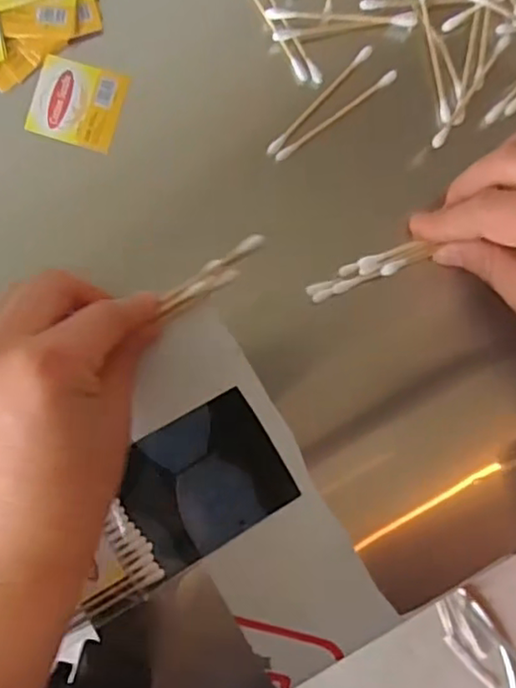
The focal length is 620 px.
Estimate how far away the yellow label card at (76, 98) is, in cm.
30.7
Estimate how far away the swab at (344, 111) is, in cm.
30.4
